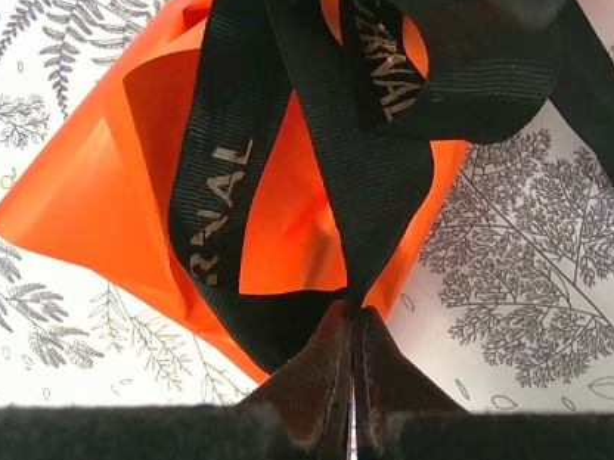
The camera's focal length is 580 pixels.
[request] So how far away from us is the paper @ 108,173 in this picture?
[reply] 6.0 inches
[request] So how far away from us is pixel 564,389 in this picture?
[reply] 7.7 inches
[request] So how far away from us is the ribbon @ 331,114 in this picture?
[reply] 4.6 inches
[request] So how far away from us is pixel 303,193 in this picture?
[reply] 6.0 inches
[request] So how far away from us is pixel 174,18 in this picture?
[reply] 5.8 inches
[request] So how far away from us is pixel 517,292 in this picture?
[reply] 8.0 inches
